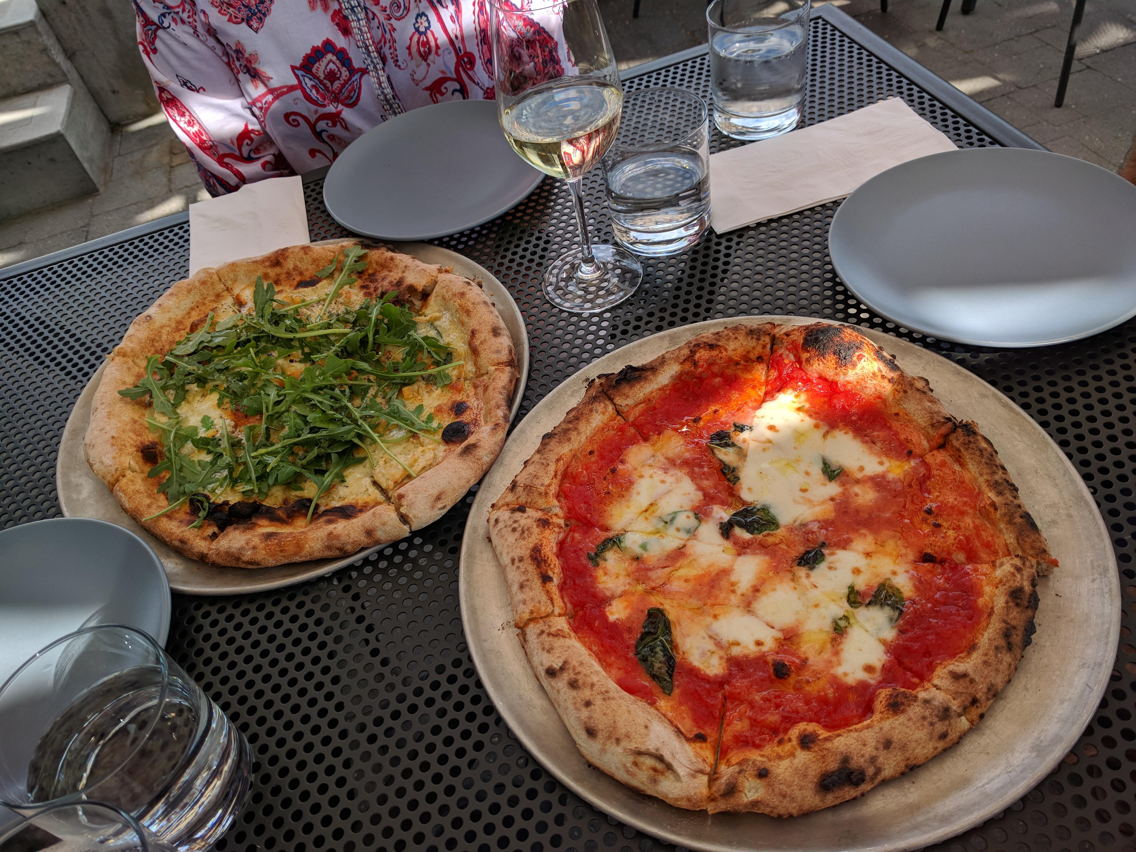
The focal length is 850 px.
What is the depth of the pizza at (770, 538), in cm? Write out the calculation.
Edges: (497, 559), (1056, 559)
Real size ≈ 30.2 cm
Size in pixels = 1056 - 497 = 559 px
Depth = focal length · real size / size in pixels = 850 · 30.2 / 559 = 45.9 cm
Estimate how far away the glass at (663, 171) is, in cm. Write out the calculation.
Edges: (654, 87), (660, 256)
Real size ≈ 12.7 cm
Size in pixels = √((660 - 654)² + (256 - 87)²) = 169 px
Depth = focal length · real size / size in pixels = 850 · 12.7 / 169 = 63.9 cm
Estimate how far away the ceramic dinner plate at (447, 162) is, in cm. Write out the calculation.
Edges: (330, 214), (509, 143)
Real size ≈ 17.2 cm
Size in pixels = √((509 - 330)² + (214 - 143)²) = 193 px
Depth = focal length · real size / size in pixels = 850 · 17.2 / 193 = 75.8 cm
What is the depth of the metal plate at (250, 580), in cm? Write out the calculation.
Edges: (62, 513), (523, 322)
Real size ≈ 35.5 cm
Size in pixels = √((523 - 62)² + (513 - 322)²) = 499 px
Depth = focal length · real size / size in pixels = 850 · 35.5 / 499 = 60.5 cm
